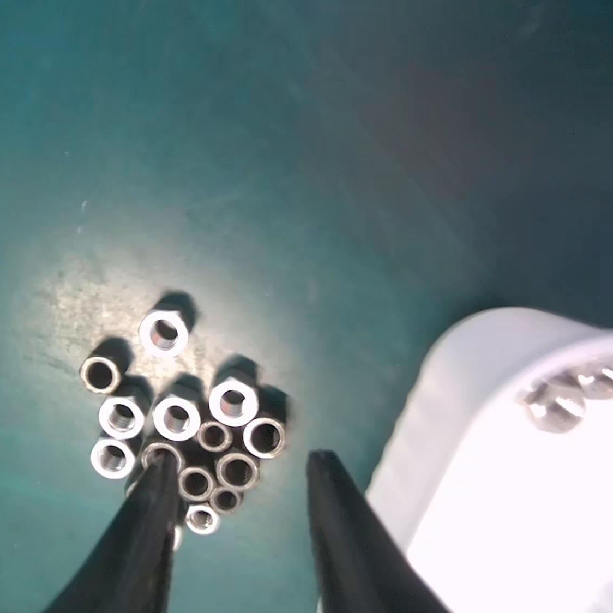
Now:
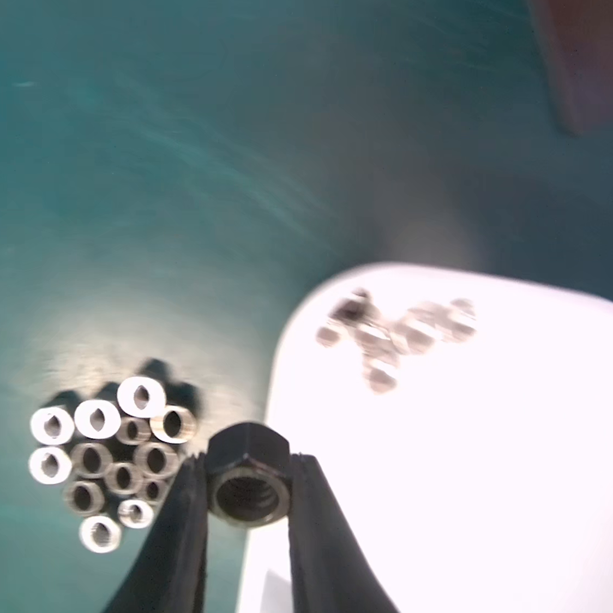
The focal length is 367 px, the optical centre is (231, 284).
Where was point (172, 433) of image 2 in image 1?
[259, 445]
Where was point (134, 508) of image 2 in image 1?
[202, 514]
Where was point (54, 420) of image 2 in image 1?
[118, 407]
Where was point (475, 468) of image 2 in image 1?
[576, 528]
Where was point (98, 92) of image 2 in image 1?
[241, 16]
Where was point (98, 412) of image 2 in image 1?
[173, 408]
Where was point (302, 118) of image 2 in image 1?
[496, 106]
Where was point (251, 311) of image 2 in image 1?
[375, 327]
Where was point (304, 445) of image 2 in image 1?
[401, 479]
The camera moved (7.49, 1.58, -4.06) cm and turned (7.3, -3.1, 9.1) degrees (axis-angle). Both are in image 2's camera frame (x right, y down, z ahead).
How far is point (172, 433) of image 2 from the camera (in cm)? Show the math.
In image 1: (259, 445)
Lens distortion: small, but non-square pixels can throw off triangulation
Depth by eye ≈ 22.5 cm
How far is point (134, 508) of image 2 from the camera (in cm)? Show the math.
In image 1: (202, 514)
Lens distortion: small, but non-square pixels can throw off triangulation
Depth by eye ≈ 23.7 cm
